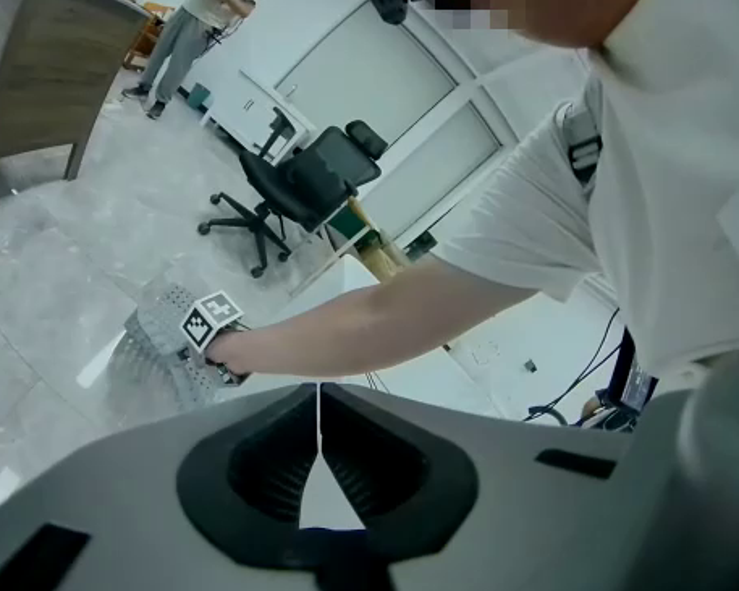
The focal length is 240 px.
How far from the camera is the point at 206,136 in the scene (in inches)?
69.69

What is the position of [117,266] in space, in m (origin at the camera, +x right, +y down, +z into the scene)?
(-0.890, -0.083, 0.580)

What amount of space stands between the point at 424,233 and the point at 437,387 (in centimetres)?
292.5

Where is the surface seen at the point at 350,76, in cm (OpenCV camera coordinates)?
(-11.2, -258.9, 225.4)

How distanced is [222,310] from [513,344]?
13.891 ft

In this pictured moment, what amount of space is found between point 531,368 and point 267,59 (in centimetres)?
530.7

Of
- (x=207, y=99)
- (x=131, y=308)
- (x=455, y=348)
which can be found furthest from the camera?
(x=455, y=348)

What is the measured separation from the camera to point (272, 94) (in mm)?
1826

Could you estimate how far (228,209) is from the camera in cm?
141.0

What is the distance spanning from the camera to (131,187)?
765 mm

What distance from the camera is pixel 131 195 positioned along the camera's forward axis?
2.466 ft

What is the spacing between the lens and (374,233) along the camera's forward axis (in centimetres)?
283.0

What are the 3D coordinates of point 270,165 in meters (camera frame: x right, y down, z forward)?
(-0.580, -0.792, 1.270)

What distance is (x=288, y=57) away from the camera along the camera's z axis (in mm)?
1963

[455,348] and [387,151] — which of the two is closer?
[387,151]

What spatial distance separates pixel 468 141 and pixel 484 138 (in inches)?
9.93

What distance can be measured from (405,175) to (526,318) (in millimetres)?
2922

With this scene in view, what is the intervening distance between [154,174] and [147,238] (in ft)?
1.867

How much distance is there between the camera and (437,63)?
229.0cm

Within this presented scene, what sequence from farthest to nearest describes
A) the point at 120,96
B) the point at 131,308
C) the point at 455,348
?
the point at 455,348
the point at 120,96
the point at 131,308

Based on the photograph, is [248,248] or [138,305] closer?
[138,305]

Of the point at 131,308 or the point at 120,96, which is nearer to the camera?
the point at 131,308

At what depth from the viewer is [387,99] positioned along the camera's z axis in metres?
2.469
